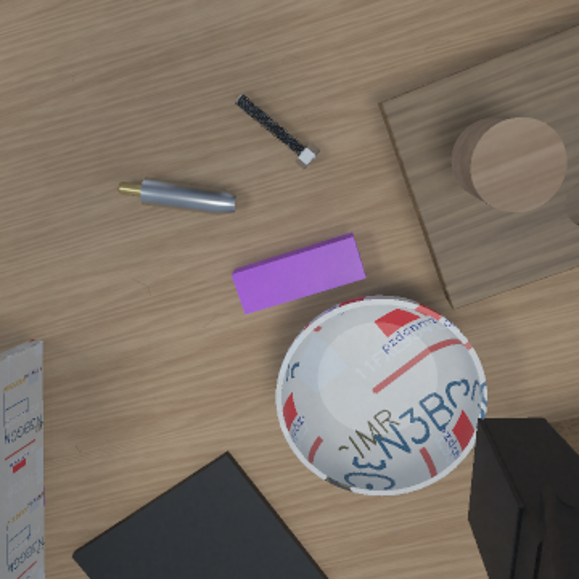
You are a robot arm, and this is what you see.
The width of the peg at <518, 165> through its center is 31 mm.
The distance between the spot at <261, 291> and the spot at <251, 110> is 76 mm.
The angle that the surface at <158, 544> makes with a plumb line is 90 degrees.
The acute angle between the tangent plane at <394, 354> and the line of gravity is 90 degrees.
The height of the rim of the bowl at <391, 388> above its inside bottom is 25 mm.
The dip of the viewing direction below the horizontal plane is 76 degrees.
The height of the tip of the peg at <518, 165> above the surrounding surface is 42 mm.
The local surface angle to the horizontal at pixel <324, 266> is 0 degrees.
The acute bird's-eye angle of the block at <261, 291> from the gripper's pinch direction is 18 degrees.
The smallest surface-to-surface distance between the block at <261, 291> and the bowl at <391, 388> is 8 mm.
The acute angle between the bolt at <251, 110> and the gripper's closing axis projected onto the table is 39 degrees.
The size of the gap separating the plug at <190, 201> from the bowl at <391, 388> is 57 mm.
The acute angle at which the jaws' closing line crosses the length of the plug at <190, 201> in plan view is 8 degrees.
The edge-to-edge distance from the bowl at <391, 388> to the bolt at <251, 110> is 58 mm.
